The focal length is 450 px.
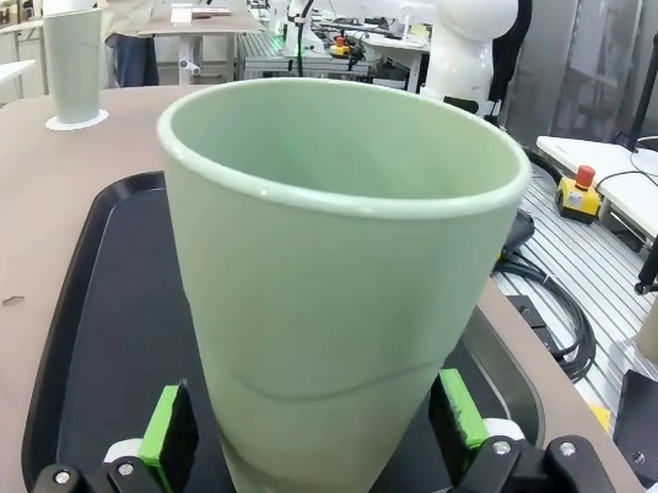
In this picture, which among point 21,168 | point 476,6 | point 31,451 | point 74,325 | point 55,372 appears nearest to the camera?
point 31,451

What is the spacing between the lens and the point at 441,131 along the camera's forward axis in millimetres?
126

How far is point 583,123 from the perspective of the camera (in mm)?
2525

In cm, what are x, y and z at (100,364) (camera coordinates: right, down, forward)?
(-12.5, 6.5, 21.6)

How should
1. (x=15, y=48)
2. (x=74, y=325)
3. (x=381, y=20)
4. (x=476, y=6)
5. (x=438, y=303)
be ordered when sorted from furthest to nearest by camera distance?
(x=15, y=48), (x=381, y=20), (x=476, y=6), (x=74, y=325), (x=438, y=303)

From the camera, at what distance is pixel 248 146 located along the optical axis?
0.417 feet

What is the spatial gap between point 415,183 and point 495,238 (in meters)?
0.055

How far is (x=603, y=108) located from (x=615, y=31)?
0.515 metres

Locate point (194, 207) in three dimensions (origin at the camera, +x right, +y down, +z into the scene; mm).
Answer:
(-24, -7, 77)

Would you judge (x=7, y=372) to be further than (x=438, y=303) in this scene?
Yes

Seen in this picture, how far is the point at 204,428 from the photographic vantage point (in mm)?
197

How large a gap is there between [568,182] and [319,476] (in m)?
0.800

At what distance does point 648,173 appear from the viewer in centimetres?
86.5

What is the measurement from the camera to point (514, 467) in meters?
0.093

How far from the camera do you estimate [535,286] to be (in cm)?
56.9

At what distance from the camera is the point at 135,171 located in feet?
1.471

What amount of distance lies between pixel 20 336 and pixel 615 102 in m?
3.011

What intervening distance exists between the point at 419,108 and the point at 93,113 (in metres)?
0.607

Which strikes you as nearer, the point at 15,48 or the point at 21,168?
the point at 21,168

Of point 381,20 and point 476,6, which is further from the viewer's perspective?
point 381,20

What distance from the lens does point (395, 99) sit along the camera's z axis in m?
0.133

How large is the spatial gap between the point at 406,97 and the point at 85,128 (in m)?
0.576

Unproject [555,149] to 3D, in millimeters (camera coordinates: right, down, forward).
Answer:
(497, -212, 875)
